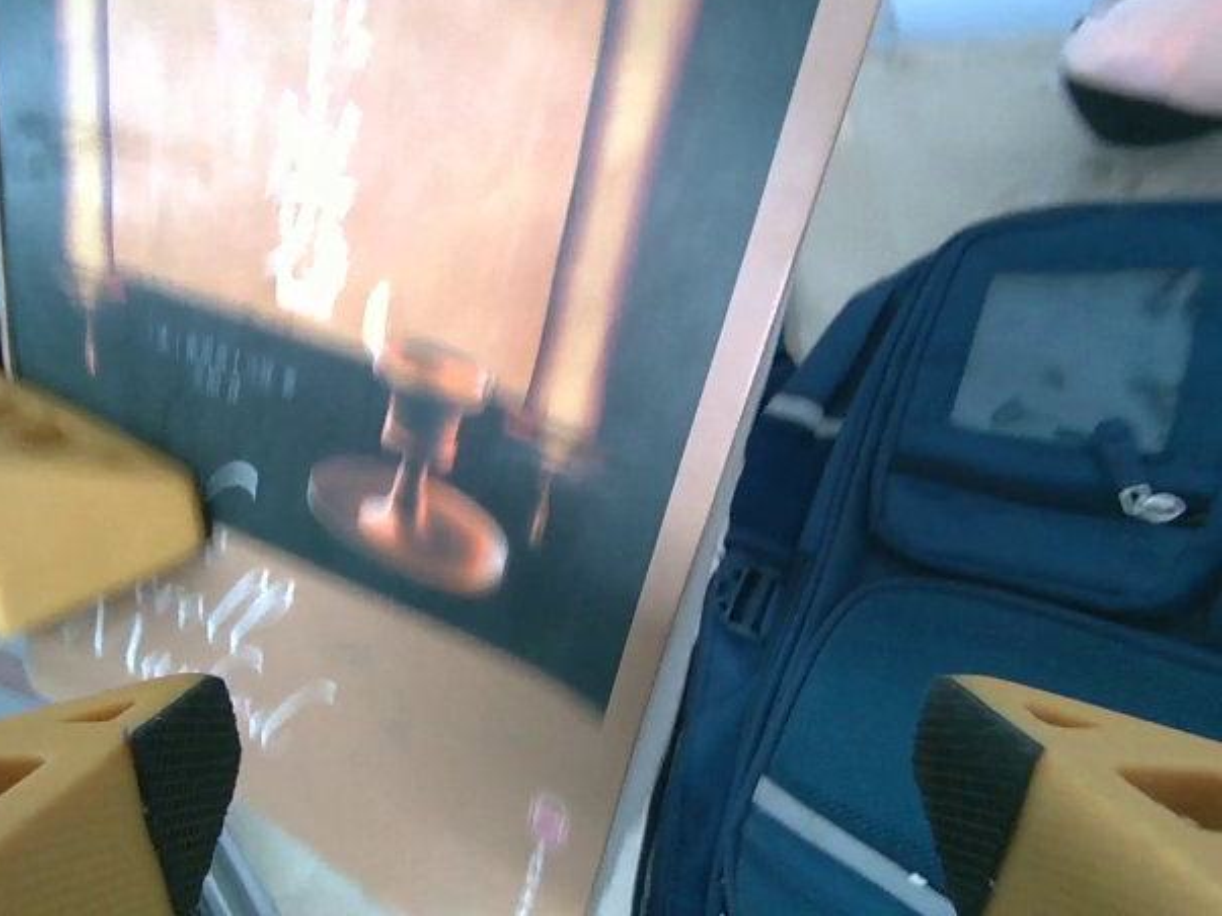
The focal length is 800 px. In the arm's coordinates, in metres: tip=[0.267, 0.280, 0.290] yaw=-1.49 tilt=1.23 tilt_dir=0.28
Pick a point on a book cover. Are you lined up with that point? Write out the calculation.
Book cover: at (392, 309)
Spot straight below the gripper: below the image
Gap right in the image: about -0.018 m
Gap up in the image: about 0.056 m
Image right, in the arm's axes = (cos(yaw), sin(yaw)) = (cos(-1.49), sin(-1.49)) = (0.081, -0.997)
Image up, in the arm's axes = (-sin(yaw), cos(yaw)) = (0.997, 0.081)
Move = gap right * image right + gap up * image up = -0.018 * (0.081, -0.997) + 0.056 * (0.997, 0.081) = (0.054, 0.022) m
Target = tip + move = (0.267, 0.280) + (0.054, 0.022) = (0.321, 0.302) m
Distance to move = sqrt(0.054^2 + 0.022^2) = 0.058 m
Lined up (within 0.02 m)? 0.058 >= 0.02, so no
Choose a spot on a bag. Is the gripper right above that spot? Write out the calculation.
Bag: at (979, 552)
Spot straight below the gripper: below the image
Gap right in the image: about 0.052 m
Gap up in the image: about 0.128 m
Image right, in the arm's axes = (cos(yaw), sin(yaw)) = (cos(-1.49), sin(-1.49)) = (0.081, -0.997)
Image up, in the arm's axes = (-sin(yaw), cos(yaw)) = (0.997, 0.081)
Move = gap right * image right + gap up * image up = 0.052 * (0.081, -0.997) + 0.128 * (0.997, 0.081) = (0.132, -0.041) m
Target = tip + move = (0.267, 0.280) + (0.132, -0.041) = (0.399, 0.239) m
Distance to move = sqrt(0.132^2 + (-0.041)^2) = 0.138 m
Lined up (within 0.02 m)? 0.138 >= 0.02, so no
